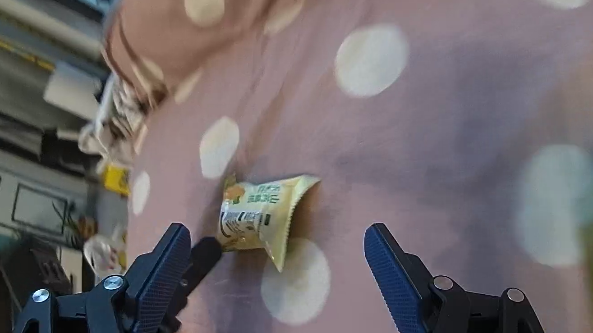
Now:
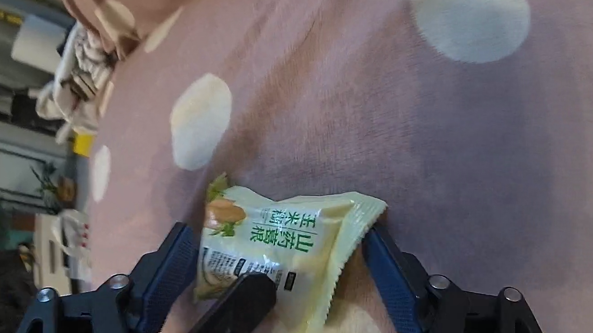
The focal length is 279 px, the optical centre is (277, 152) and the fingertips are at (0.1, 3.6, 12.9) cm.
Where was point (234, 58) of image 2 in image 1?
[240, 107]
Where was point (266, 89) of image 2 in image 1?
[258, 126]
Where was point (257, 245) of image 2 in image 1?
[250, 204]
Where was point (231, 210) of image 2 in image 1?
[238, 191]
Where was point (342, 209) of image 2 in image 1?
[294, 181]
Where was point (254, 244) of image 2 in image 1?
[249, 203]
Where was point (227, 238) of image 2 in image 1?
[235, 204]
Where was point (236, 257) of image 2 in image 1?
[239, 211]
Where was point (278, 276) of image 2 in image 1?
[260, 217]
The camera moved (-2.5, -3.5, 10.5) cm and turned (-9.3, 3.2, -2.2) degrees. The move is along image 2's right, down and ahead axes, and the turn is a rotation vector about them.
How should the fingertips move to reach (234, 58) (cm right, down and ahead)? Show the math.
Same point in image 1: (240, 107)
Lens distortion: small
Without the rotation = (240, 107) rotated by (9.3, -3.2, 2.2) degrees = (225, 56)
Parallax in x = 225 - 234 = -9 px, too small to triangulate
Estimated depth: about 18.7 cm
Right of the camera: about -3.0 cm
Down from the camera: about -6.6 cm
From the fingertips = (right, down, depth) - fingertips = (-3.0, -6.6, 18.7) - (0.1, 3.6, 12.9) = (-3.1, -10.2, 5.8) cm
Would closing now pinch that exact spot? no
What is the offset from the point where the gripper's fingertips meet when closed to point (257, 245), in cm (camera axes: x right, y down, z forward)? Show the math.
Same point in image 1: (250, 204)
Lens distortion: small
Without the rotation = (250, 204) rotated by (9.3, -3.2, 2.2) degrees = (234, 157)
Parallax in y = 157 - 245 = -88 px
Pixels from centre = 157 - 152 = 5 px
Depth = (focal length * move down - pixels from centre * move ahead) / parallax = (279 * (-3.5) - 5 * 10.5) / (-88) = (-976.5 - 52.5) / (-88) = -1029 / (-88) = 11.7 cm
Right of the camera: about -0.9 cm
Down from the camera: about 4.1 cm
From the fingertips = (right, down, depth) - fingertips = (-0.9, 4.1, 11.7) - (0.1, 3.6, 12.9) = (-1.0, 0.5, -1.2) cm
Would closing now pinch that exact spot? yes
